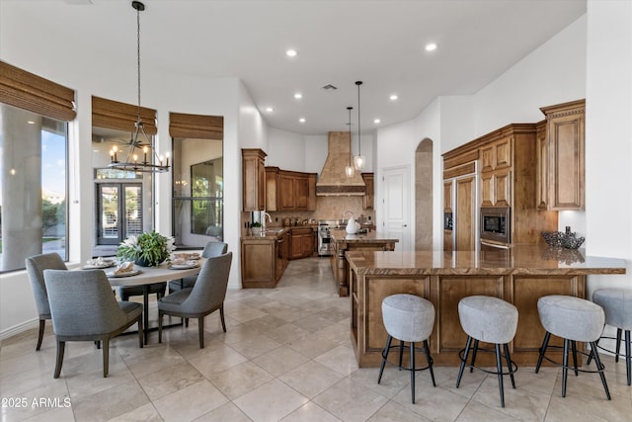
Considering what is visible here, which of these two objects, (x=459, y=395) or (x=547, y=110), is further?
(x=547, y=110)

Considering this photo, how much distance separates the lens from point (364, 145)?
830 centimetres

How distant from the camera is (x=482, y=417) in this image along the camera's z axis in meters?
1.86

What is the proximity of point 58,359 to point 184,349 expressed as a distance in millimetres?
936

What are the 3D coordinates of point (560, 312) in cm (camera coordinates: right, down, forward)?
(176, 73, 206)

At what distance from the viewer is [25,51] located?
10.7 feet

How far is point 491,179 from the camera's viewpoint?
395cm

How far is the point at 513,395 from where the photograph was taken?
6.80 feet

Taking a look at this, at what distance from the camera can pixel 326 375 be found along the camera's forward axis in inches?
92.6

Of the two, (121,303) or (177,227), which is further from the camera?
(177,227)

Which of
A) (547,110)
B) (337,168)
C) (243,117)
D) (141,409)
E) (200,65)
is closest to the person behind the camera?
(141,409)

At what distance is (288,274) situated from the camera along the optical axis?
238 inches

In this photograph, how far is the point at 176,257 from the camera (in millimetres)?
3359

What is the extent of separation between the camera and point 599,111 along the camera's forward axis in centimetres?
264

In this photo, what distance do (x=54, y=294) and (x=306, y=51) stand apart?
3.86m

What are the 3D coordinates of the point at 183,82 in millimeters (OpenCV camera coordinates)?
(-2205, -2132, 4750)

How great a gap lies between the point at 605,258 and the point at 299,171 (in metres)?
6.59

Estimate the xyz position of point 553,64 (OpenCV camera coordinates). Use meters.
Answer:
(3.01, -1.85, 3.63)

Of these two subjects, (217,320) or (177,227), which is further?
(177,227)

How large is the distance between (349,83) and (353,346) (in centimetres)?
419

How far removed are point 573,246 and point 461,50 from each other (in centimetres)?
284

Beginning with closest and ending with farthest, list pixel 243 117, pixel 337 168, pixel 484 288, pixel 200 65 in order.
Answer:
pixel 484 288 → pixel 200 65 → pixel 243 117 → pixel 337 168

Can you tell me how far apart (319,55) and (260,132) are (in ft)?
9.22
